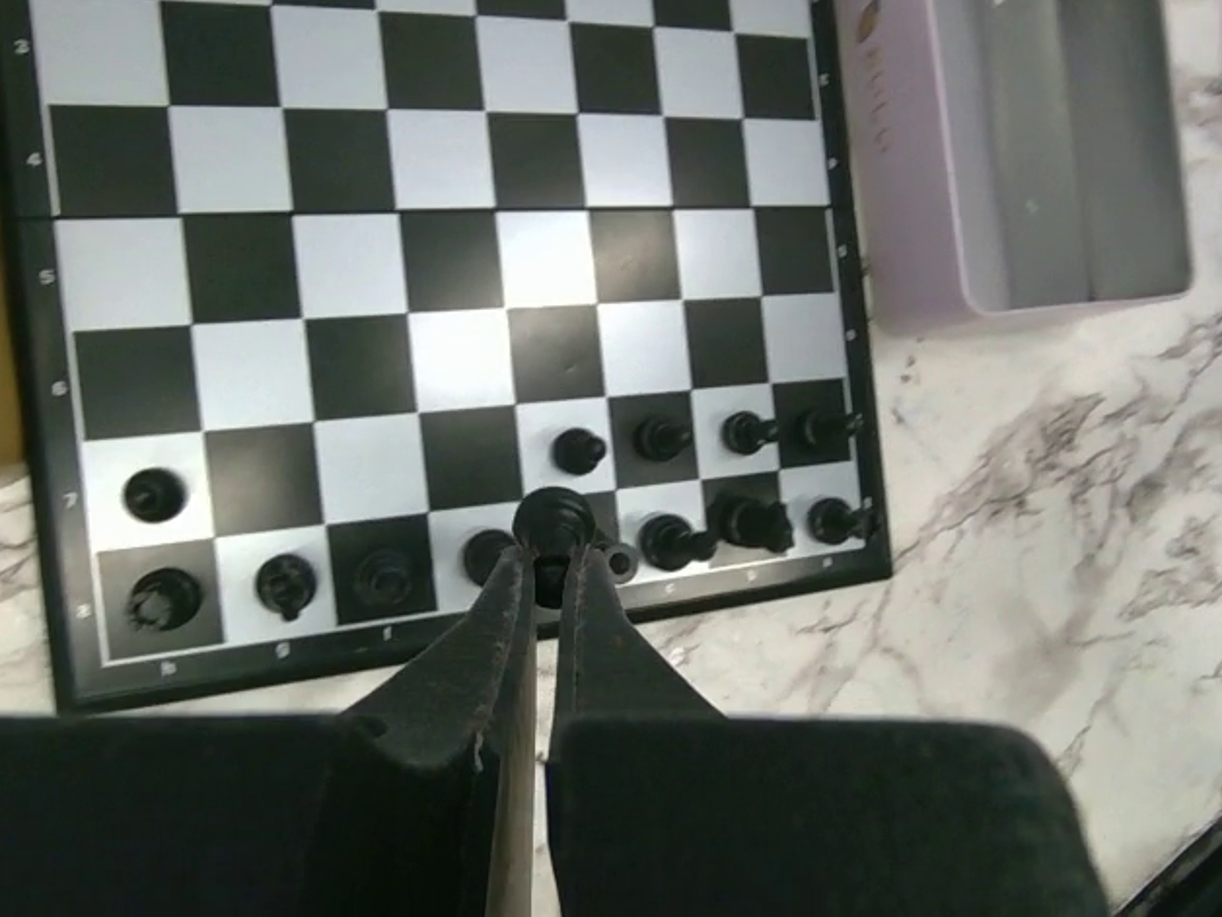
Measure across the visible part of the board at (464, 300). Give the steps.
True span: about 27.8 cm
Edges: (19, 349), (858, 257)
Apparent span = sqrt((858 - 19)^2 + (349 - 257)^2) = 844 px
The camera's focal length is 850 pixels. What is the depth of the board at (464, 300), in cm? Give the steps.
Depth = focal length * true span / apparent span = 850 * 27.8 / 844 = 28.0 cm
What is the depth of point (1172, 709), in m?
0.387
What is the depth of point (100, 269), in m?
0.240
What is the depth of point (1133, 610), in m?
0.380
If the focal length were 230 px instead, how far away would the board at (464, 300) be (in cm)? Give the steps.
Depth = focal length * true span / apparent span = 230 * 27.8 / 844 = 7.6 cm
